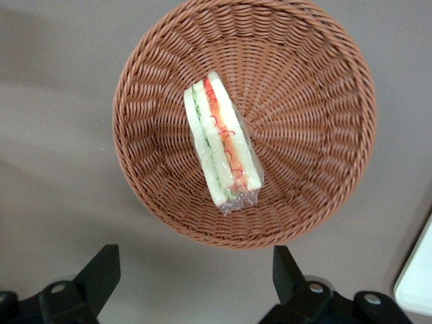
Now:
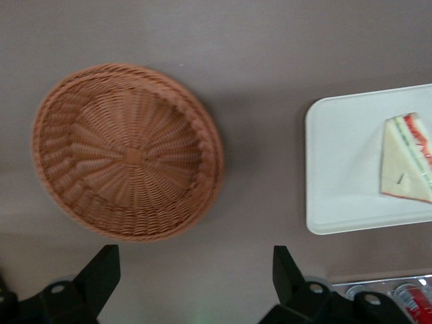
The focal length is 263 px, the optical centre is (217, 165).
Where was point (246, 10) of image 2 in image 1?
out of view
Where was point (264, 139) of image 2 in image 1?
[397, 169]
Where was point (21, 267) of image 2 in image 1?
[12, 219]
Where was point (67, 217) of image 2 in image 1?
[106, 176]
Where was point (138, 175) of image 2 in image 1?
hidden
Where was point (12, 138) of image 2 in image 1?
[90, 48]
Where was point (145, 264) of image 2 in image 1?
[173, 271]
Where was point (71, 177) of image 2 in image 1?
[146, 125]
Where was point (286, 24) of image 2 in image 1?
out of view
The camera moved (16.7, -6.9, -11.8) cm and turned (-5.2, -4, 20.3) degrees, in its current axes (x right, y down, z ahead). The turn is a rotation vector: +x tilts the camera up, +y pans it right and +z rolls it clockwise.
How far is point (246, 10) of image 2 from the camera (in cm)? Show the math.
In image 1: out of view, so can't triangulate
Depth ≈ 37.4 cm
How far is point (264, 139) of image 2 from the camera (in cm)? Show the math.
In image 1: (397, 169)
Lens distortion: small
Without the rotation = (397, 169) rotated by (5.2, 4, -20.3) degrees = (413, 75)
Parallax in x = 413 - 264 = 149 px
Pixels from centre = 413 - 217 = 196 px
Depth = (focal length * move right - pixels from centre * move ahead) / parallax = (263 * 16.7 - 196 * (-11.8)) / 149 = (4392.1 - (-2312.8)) / 149 = 6704.9 / 149 = 45.0 cm
